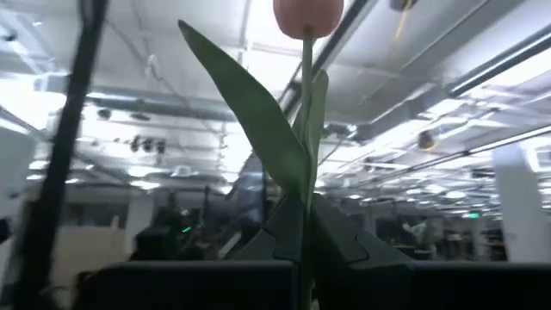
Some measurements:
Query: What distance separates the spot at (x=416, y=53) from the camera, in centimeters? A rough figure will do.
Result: About 295 centimeters.
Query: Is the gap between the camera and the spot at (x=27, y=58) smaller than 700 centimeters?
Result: yes
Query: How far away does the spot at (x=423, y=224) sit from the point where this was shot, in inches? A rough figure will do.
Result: It's roughly 194 inches from the lens.
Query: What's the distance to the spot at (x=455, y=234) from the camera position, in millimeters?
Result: That's 4813 millimeters.
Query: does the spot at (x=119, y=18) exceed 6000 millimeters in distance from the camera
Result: no
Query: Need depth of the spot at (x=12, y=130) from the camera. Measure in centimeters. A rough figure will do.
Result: That's 318 centimeters.
